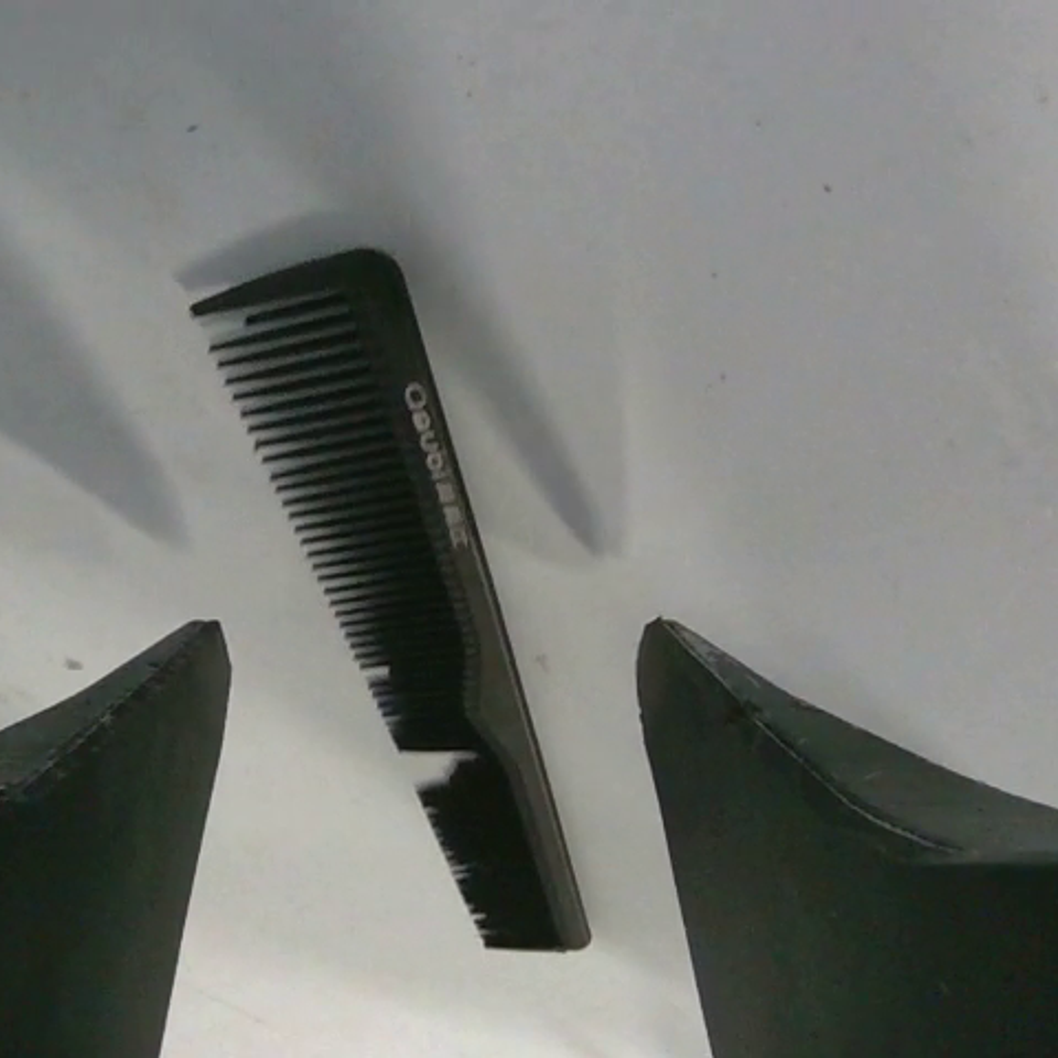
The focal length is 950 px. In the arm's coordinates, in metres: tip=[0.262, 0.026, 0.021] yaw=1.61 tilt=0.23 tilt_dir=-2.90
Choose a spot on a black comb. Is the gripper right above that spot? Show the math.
Black comb: pixel (320, 351)
Spot straight below the gripper: (435, 592)
Offset right in the image ~ -0.016 m
Offset up in the image ~ 0.045 m
Image right, in the arm's axes = (cos(yaw), sin(yaw)) = (cos(1.61), sin(1.61)) = (-0.039, 0.999)
Image up, in the arm's axes = (-sin(yaw), cos(yaw)) = (-0.999, -0.039)
Move = offset right * image right + offset up * image up = -0.016 * (-0.039, 0.999) + 0.045 * (-0.999, -0.039) = (-0.044, -0.018) m
New position = tip + move = (0.262, 0.026) + (-0.044, -0.018) = (0.218, 0.008) m
Distance to move = sqrt((-0.044)**2 + (-0.018)**2) = 0.048 m
Lined up (within 0.02 m)? 0.048 >= 0.02, so no
